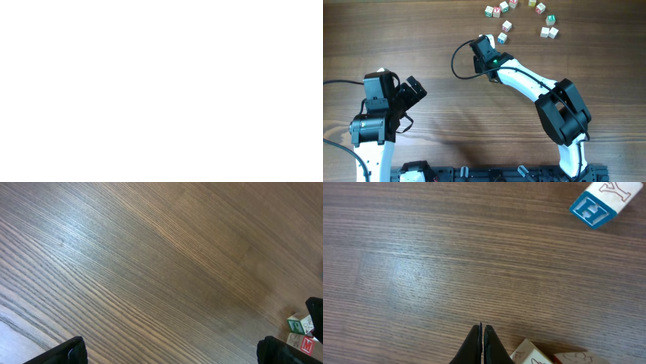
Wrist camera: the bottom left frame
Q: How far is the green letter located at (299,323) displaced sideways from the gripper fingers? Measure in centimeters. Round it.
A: 24 cm right
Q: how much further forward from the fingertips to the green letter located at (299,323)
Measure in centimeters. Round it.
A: 21 cm
